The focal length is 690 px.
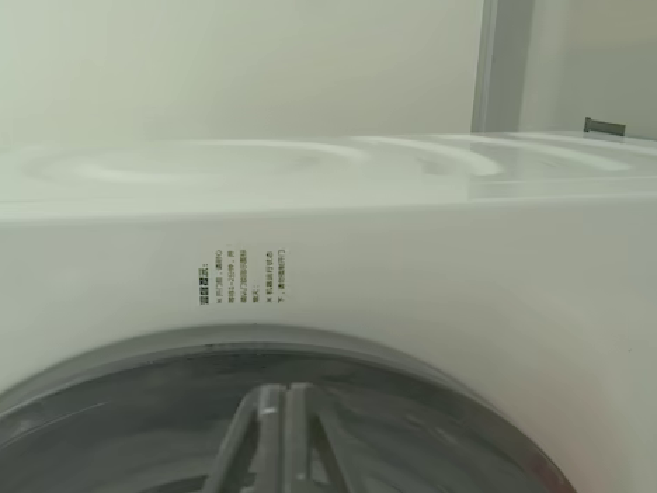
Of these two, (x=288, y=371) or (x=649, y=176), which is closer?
(x=288, y=371)

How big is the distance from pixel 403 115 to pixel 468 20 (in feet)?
0.481

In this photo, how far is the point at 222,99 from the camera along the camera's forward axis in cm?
98.3

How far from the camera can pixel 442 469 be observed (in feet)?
1.321

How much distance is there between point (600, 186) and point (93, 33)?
2.334ft

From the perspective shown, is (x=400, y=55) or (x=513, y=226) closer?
(x=513, y=226)

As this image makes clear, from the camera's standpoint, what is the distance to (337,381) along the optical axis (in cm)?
38.0

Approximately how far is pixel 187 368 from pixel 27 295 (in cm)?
9.2

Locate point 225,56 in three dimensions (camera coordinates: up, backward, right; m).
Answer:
(0.241, -0.973, -0.136)

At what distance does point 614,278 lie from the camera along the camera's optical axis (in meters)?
0.425

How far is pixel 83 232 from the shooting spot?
366 millimetres

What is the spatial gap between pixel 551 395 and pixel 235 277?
21.0 centimetres

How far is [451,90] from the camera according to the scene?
1035 mm

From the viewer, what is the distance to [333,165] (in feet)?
1.738

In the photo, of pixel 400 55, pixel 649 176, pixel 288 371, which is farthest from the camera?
pixel 400 55

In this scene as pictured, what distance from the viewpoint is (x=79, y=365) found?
36.7 centimetres

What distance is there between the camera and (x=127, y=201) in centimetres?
39.7

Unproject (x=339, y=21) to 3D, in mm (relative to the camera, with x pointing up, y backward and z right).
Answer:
(287, -989, 12)

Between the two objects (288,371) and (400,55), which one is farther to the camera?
(400,55)

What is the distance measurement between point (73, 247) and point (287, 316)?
118 mm

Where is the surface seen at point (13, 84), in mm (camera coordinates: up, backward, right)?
(201, -933, -401)

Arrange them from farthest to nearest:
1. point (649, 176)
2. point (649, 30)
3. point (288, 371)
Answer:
point (649, 30) > point (649, 176) > point (288, 371)

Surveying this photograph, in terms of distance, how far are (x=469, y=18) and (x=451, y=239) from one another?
2.280ft
